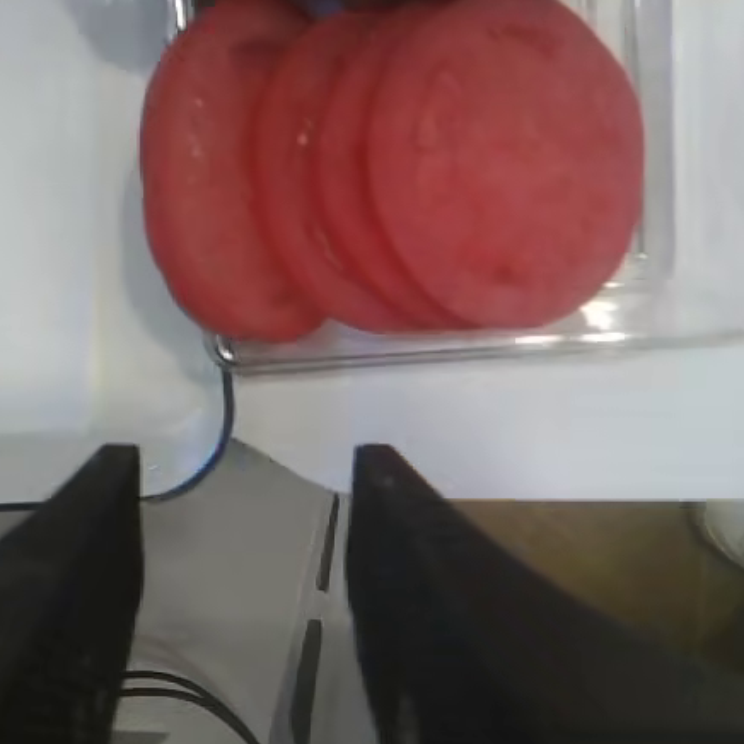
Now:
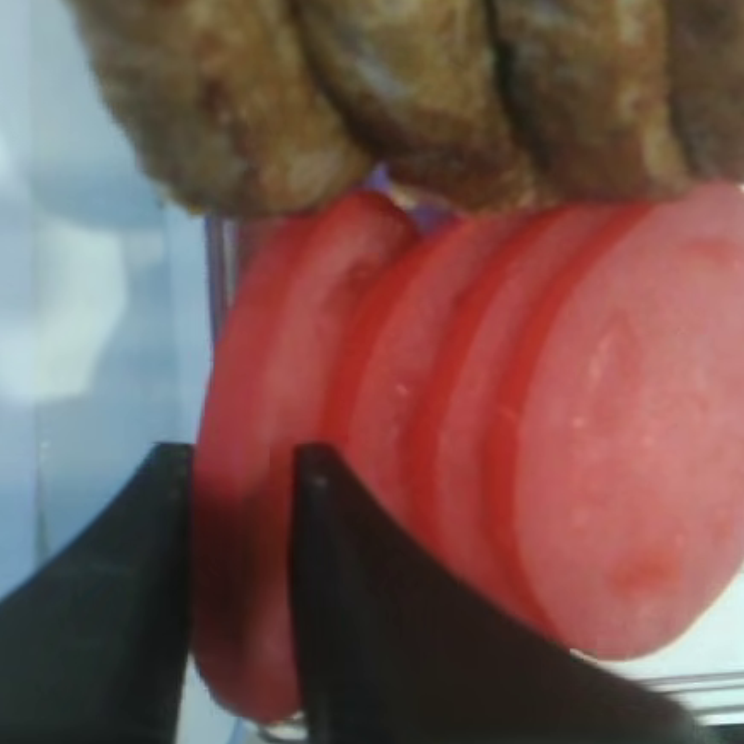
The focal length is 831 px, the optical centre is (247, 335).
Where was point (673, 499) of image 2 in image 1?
[514, 213]
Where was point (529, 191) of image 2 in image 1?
out of view
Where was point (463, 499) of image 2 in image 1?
[339, 186]
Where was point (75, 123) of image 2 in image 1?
[108, 1]
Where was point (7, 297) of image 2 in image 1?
[67, 126]
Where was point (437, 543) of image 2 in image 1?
[325, 220]
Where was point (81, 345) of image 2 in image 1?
[116, 160]
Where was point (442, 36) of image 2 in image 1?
out of view
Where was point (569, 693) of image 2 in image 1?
on the gripper
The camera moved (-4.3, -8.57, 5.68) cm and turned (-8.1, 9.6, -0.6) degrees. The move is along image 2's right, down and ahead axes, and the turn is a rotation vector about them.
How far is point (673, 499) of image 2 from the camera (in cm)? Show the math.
In image 1: (514, 213)
Lens distortion: small
Corrected for the turn = (514, 213) rotated by (8.1, -9.6, 0.6) degrees = (374, 99)
Shift in y = 99 - 499 = -400 px
Pixels from centre = 99 - 335 = -236 px
Depth = (focal length * move down - pixels from centre * move ahead) / shift = (831 * (-8.57) - (-236) * 5.68) / (-400) = (-7121.67 - (-1340.48)) / (-400) = -5781.19 / (-400) = 14.5 cm
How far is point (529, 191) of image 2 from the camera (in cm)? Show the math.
In image 1: out of view, so can't triangulate
Estimated depth ≈ 11.7 cm
